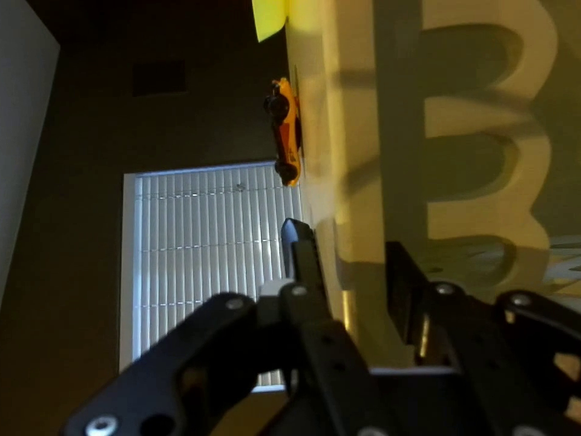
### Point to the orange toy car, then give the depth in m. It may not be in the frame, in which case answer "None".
[287, 134], 0.29 meters

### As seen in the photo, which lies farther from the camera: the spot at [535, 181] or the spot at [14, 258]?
spot at [14, 258]

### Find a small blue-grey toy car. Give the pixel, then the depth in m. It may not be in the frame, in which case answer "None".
None

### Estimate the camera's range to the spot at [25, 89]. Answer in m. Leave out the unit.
2.23

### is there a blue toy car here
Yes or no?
no

